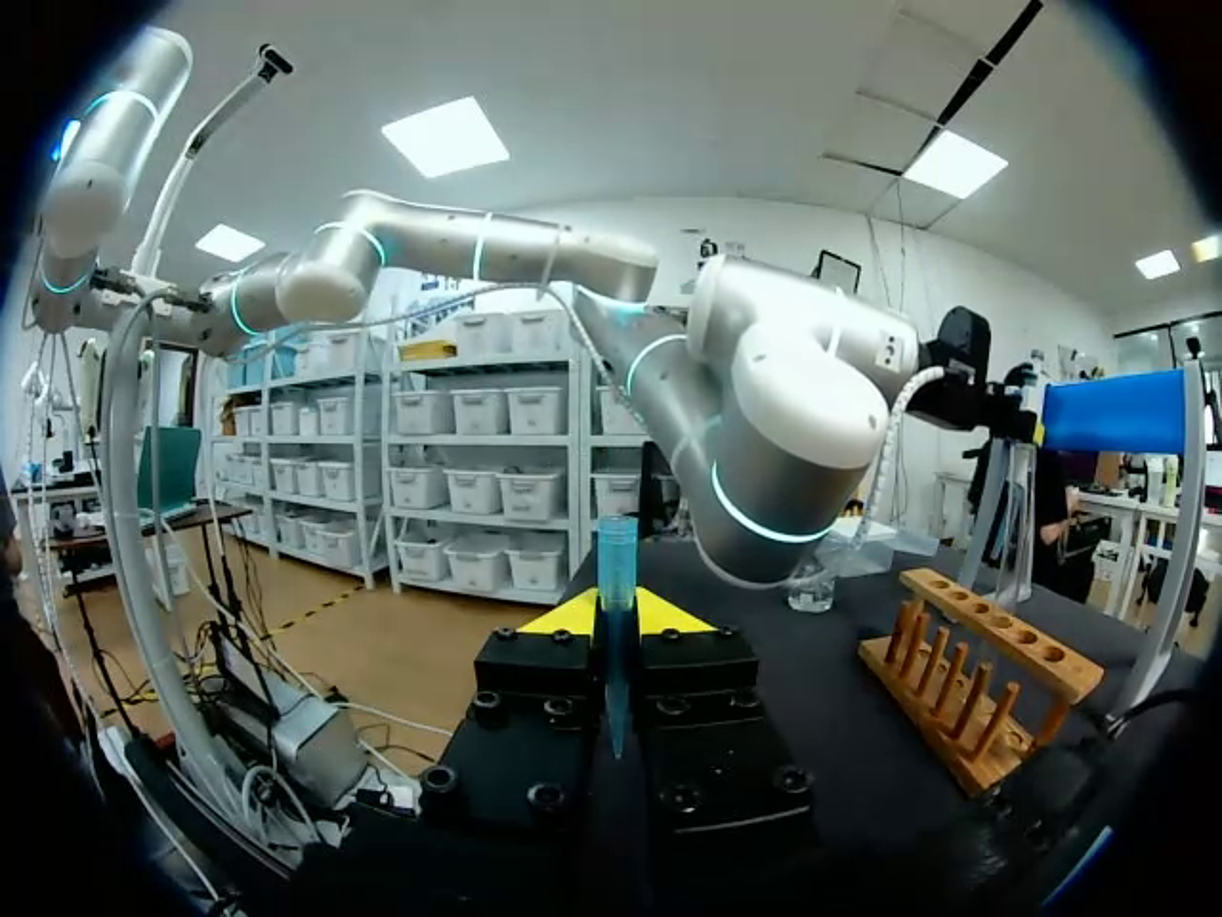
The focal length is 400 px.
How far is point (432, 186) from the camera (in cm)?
209.6
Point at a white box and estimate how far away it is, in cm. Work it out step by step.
Pixel: (537, 409)
Opposite edges: (508, 410), (564, 410)
Span in pixels = 564 - 508 = 56 px
True span ~ 28.8 cm
Depth = focal length * true span / span in pixels = 400 * 28.8 / 56 = 205.7 cm
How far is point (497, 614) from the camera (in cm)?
193.9
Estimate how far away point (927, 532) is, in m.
2.182
